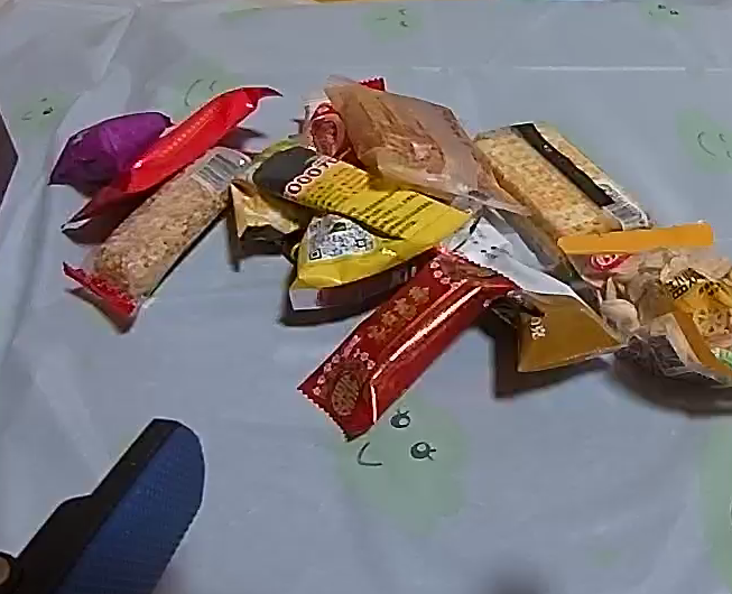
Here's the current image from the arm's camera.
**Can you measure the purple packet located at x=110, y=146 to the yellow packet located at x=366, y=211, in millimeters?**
153 mm

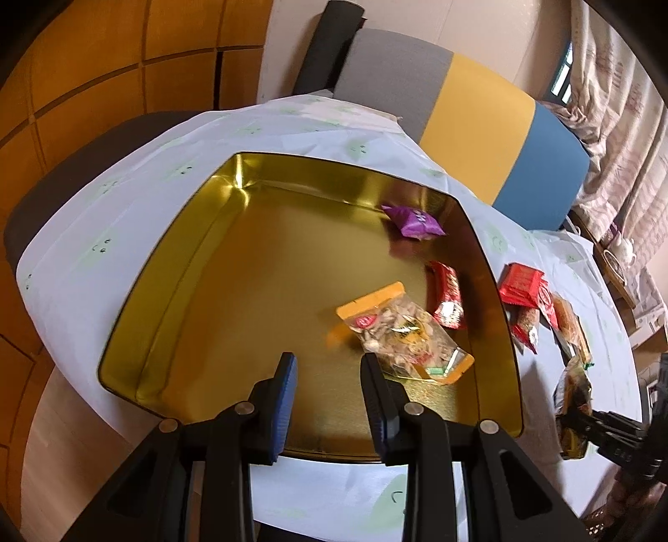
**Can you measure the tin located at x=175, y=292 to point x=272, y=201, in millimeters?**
151 mm

